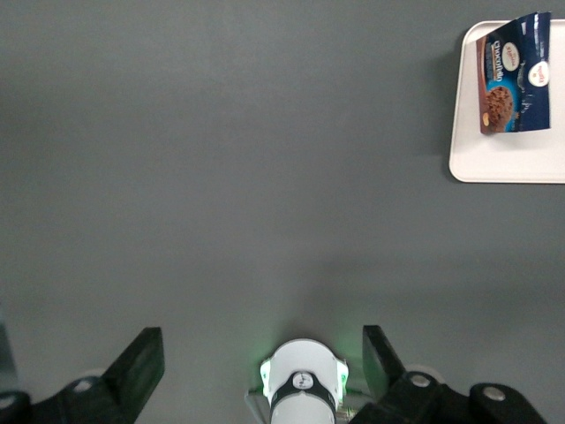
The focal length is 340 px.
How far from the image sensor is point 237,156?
61.6cm

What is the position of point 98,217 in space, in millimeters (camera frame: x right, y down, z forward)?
(-359, 2, 657)

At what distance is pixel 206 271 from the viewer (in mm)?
674

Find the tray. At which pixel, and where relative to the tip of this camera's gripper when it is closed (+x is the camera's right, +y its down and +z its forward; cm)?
(502, 164), offset (39.2, -14.3, 42.9)

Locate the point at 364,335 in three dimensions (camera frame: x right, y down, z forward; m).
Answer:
(0.033, 0.050, 0.144)

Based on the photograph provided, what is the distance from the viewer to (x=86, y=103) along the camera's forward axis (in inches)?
23.75

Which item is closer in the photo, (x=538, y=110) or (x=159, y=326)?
(x=538, y=110)

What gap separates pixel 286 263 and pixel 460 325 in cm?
36.5

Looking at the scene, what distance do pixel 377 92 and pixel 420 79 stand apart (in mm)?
73

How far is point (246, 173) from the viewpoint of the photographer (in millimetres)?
623

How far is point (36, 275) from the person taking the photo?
0.693m

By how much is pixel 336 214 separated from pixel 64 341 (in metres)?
0.633

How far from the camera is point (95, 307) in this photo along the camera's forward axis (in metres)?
0.704

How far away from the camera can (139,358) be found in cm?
12.6

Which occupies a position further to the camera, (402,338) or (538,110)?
(402,338)

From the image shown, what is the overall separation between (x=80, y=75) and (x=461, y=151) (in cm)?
67.5

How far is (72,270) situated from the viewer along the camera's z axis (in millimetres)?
687

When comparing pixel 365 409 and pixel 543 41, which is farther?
pixel 543 41
